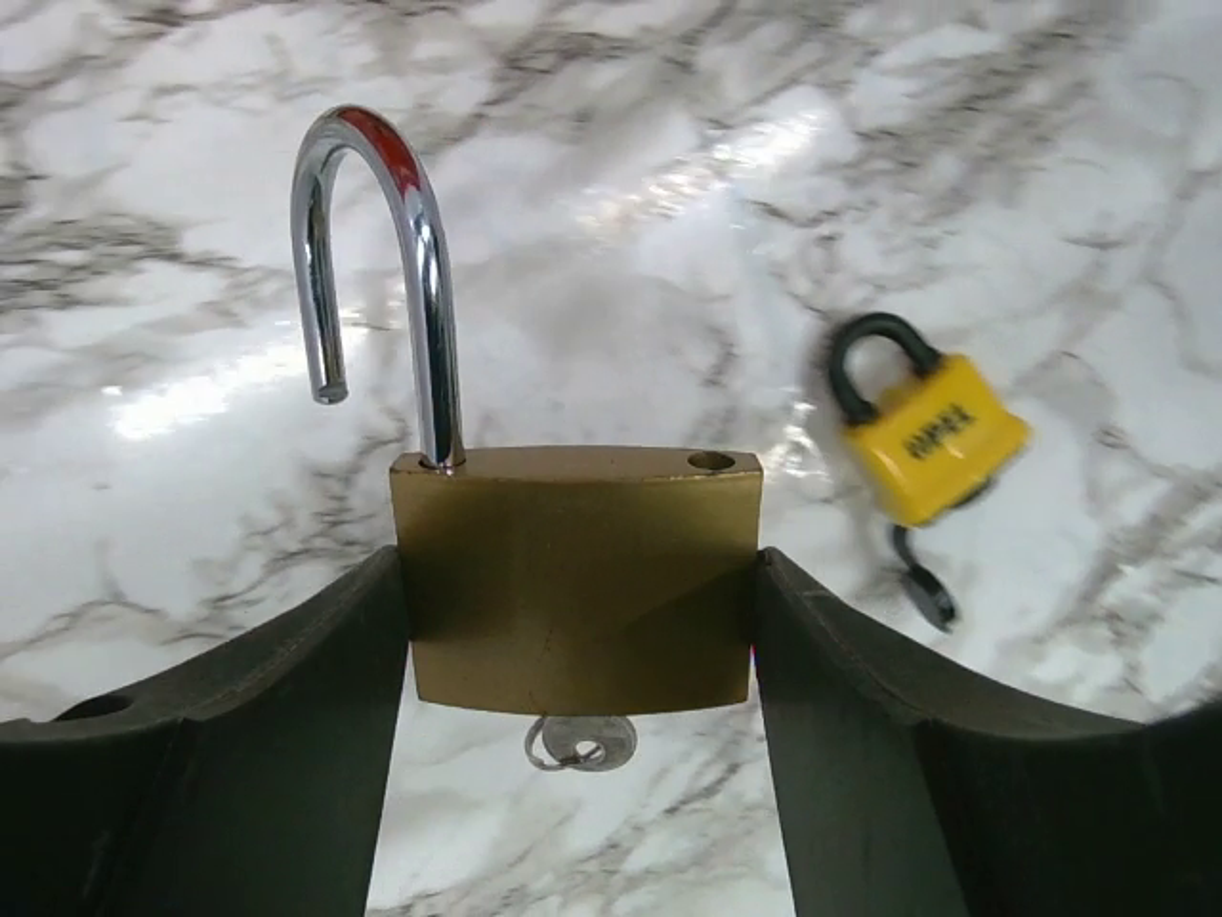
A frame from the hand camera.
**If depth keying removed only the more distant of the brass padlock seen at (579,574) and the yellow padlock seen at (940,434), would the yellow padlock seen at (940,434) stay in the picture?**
No

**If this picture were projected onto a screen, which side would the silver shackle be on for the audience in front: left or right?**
Left

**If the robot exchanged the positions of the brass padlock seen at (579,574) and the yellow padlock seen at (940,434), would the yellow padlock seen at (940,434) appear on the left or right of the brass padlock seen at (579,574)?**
Left

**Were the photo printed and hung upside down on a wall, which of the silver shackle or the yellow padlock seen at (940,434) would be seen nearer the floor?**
The silver shackle

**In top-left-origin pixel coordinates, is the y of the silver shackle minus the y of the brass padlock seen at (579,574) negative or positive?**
Negative

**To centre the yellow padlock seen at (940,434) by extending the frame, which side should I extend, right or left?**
Right

